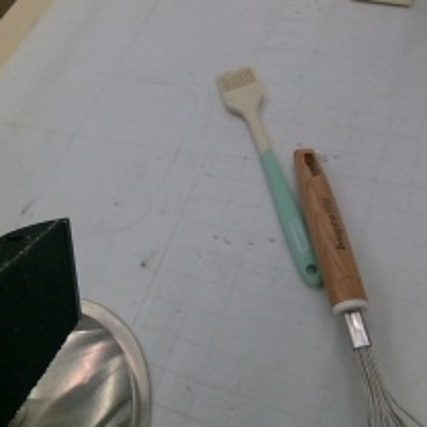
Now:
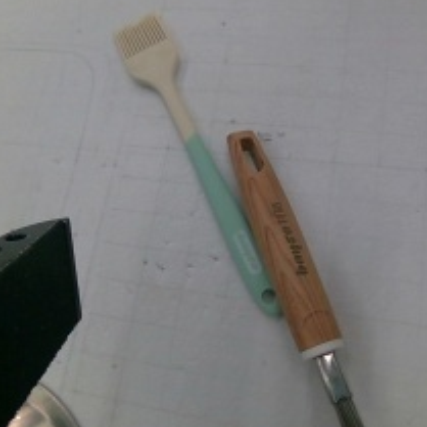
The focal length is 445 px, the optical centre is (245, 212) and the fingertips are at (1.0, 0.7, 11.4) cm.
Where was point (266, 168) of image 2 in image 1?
[321, 175]
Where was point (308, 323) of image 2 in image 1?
[341, 284]
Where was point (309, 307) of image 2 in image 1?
[343, 272]
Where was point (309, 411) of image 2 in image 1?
[333, 364]
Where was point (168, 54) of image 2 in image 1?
[256, 92]
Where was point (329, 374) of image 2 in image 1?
[354, 327]
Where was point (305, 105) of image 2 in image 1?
[357, 138]
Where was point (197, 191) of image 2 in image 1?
[264, 190]
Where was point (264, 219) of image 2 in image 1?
[315, 208]
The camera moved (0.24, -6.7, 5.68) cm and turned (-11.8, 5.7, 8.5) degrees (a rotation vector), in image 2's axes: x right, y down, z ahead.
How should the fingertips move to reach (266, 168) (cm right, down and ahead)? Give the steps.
In image 1: (321, 175)
Lens distortion: small
Without the rotation = (321, 175) rotated by (11.8, -5.7, -8.5) degrees = (265, 73)
Disparity in y = 73 - 168 = -95 px
Pixels from centre = 73 - 212 = -139 px
Depth = (focal length · move down - pixels from centre · move ahead) / disparity = (445 · (-6.7) - (-139) · 5.68) / (-95) = (-2981.5 - (-789.52)) / (-95) = -2191.98 / (-95) = 23.1 cm
Right of the camera = (x - centre x) · depth / focal length = (266 - 245) · 23.1 / 445 = 1.1 cm
Down from the camera = (y - centre y) · depth / focal length = (168 - 212) · 23.1 / 445 = -2.3 cm
Offset = (right, down, depth) - fingertips = (1.1, -2.3, 23.1) - (1.0, 0.7, 11.4) = (0.1, -3.0, 11.7) cm
Between the fingers? no
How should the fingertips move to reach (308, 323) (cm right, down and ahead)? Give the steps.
In image 1: (341, 284)
Lens distortion: small
Without the rotation = (341, 284) rotated by (11.8, -5.7, -8.5) degrees = (297, 180)
Disparity in y = 180 - 323 = -143 px
Pixels from centre = 180 - 212 = -32 px
Depth = (focal length · move down - pixels from centre · move ahead) / disparity = (445 · (-6.7) - (-32) · 5.68) / (-143) = (-2981.5 - (-181.76)) / (-143) = -2799.74 / (-143) = 19.6 cm
Right of the camera = (x - centre x) · depth / focal length = (308 - 245) · 19.6 / 445 = 2.8 cm
Down from the camera = (y - centre y) · depth / focal length = (323 - 212) · 19.6 / 445 = 4.9 cm
Offset = (right, down, depth) - fingertips = (2.8, 4.9, 19.6) - (1.0, 0.7, 11.4) = (1.8, 4.2, 8.2) cm
Between the fingers? no
